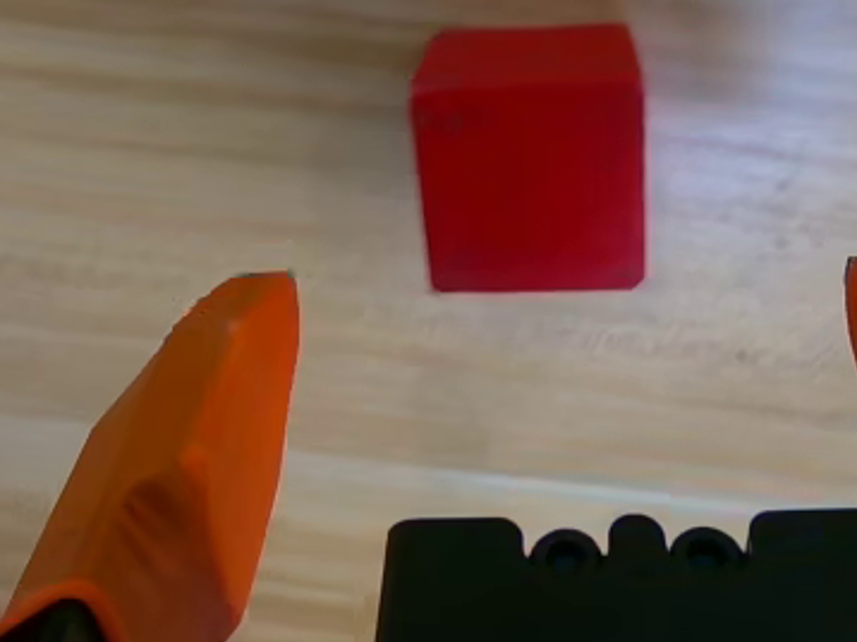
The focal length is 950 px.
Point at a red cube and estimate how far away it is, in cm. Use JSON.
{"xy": [525, 113], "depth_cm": 15.8}
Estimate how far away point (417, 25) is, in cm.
19.3
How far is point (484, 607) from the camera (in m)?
0.073
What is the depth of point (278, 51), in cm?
19.6
